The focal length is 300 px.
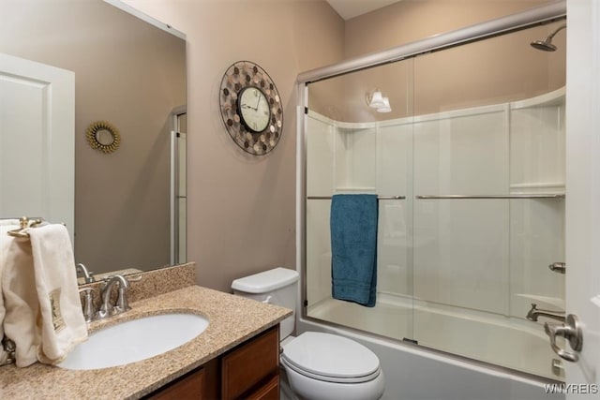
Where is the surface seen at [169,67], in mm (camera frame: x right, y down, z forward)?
(-575, -581, 1310)

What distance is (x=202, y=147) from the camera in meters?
1.44

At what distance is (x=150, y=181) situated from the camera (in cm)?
126

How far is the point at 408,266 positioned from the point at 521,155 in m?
1.03

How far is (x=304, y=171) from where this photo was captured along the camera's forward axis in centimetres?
213

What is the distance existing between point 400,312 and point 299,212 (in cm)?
101

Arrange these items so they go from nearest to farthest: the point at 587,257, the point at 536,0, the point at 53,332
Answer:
the point at 587,257 → the point at 53,332 → the point at 536,0

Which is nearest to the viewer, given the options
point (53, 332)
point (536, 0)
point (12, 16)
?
point (53, 332)

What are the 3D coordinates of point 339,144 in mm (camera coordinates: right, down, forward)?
(319, -443, 2385)

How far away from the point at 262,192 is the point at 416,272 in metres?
1.30

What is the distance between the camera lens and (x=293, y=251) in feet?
6.88

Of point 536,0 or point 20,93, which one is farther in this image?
point 536,0

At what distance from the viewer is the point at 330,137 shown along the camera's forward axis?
2340 mm

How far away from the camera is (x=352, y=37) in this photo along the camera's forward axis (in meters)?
2.71

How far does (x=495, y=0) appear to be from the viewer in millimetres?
2096

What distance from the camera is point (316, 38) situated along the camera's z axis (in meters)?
2.33

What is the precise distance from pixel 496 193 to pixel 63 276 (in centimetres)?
232

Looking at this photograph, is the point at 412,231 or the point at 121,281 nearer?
the point at 121,281

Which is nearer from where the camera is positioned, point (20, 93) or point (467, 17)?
point (20, 93)

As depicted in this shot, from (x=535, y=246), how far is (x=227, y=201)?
192cm

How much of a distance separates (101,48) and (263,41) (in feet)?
3.14

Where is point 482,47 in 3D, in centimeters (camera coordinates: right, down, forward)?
(115, -97, 188)

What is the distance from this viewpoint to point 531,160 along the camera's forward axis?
72.6 inches
